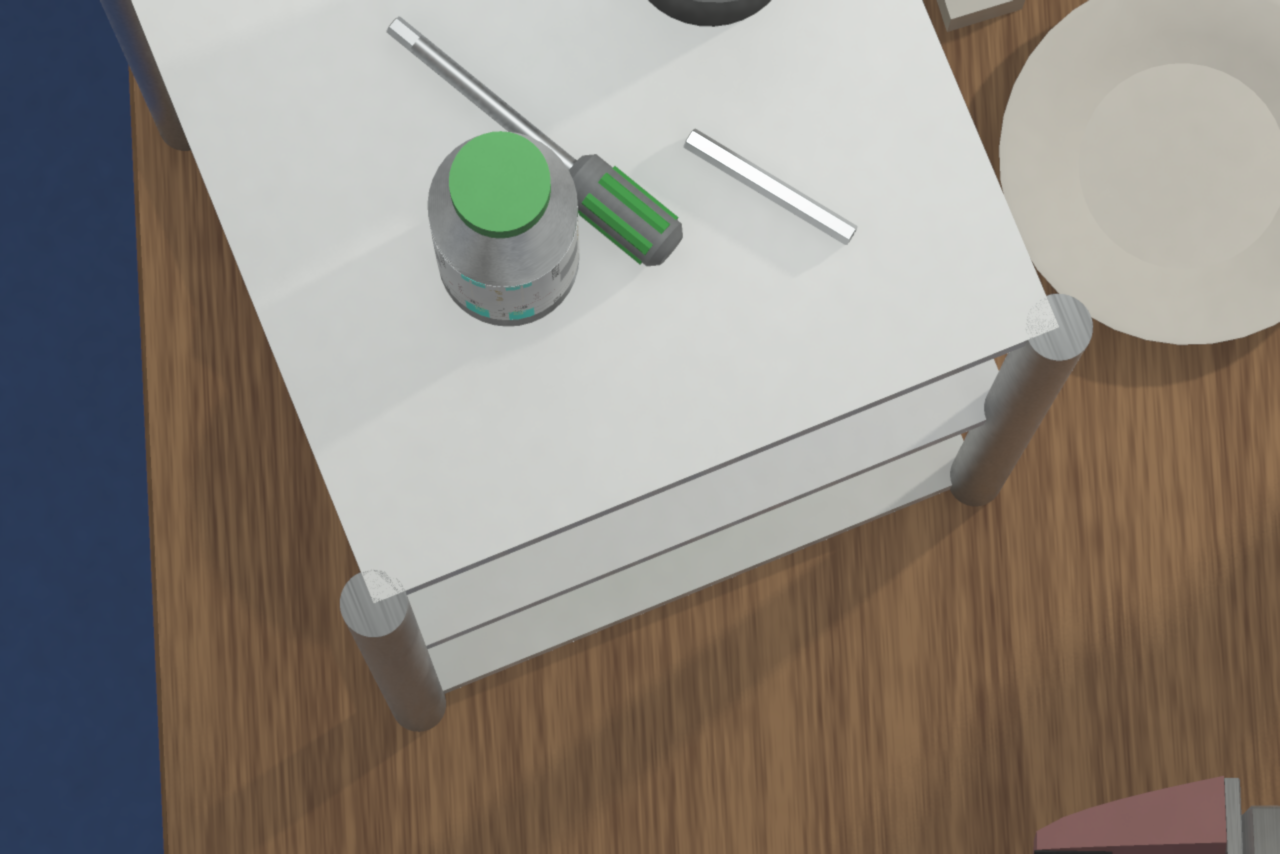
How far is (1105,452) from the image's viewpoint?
2.190 meters

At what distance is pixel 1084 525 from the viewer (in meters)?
2.186

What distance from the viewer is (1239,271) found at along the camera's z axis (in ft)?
7.190

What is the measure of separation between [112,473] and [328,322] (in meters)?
1.128

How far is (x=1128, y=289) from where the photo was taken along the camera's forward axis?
2186 mm

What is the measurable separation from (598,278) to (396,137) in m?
0.079

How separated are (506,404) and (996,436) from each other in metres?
0.269

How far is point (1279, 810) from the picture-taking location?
1982 millimetres

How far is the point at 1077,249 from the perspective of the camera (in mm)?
2188

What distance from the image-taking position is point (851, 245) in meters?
1.780

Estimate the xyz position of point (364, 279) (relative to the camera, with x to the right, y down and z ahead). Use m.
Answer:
(-0.088, -0.047, 1.778)

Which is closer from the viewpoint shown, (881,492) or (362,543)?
(362,543)

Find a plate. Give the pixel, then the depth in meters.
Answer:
[1153, 165], 2.200 meters

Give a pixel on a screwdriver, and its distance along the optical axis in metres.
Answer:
(589, 173), 1.764 metres

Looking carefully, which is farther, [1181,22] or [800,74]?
[1181,22]

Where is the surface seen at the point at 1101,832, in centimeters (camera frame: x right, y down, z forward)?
(16.4, 14.4, 198.0)

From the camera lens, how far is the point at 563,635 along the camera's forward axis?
7.099ft

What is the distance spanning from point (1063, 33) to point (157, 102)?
1.186ft
